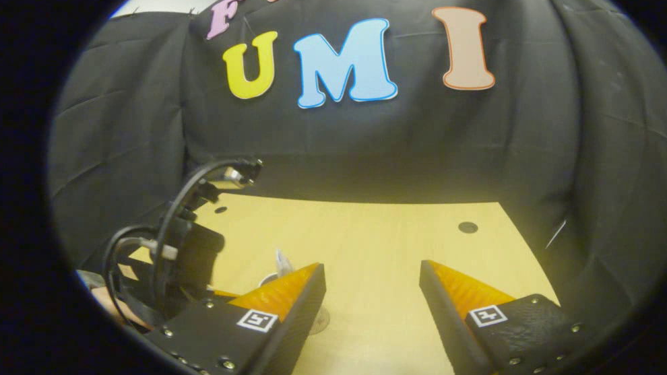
[INFO] camera range to the spot at pixel (378,95): 548 millimetres
[INFO] the spot at pixel (211,149) camera distance: 937 millimetres
[INFO] more distant: the spot at pixel (506,34) or the spot at pixel (273,21): the spot at pixel (273,21)
[INFO] depth to the spot at pixel (339,44): 523 millimetres
[INFO] nearest to cam (the spot at pixel (509,89)|the spot at pixel (254,316)): the spot at pixel (254,316)
[INFO] straight-line distance the spot at pixel (211,149) to the spot at pixel (254,316): 1069 millimetres
